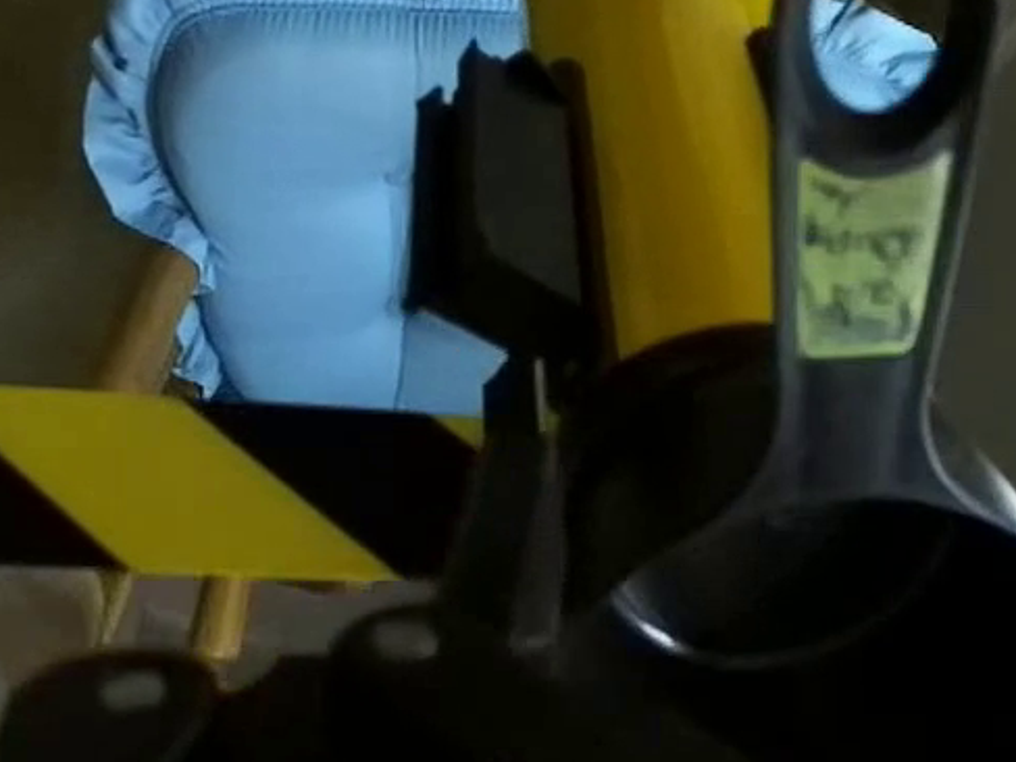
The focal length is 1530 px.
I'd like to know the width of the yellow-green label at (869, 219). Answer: I'd say 1.6 cm.
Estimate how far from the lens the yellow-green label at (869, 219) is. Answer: 17.9 cm from the camera.
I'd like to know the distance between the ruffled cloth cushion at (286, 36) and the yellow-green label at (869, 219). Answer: About 69.3 cm.
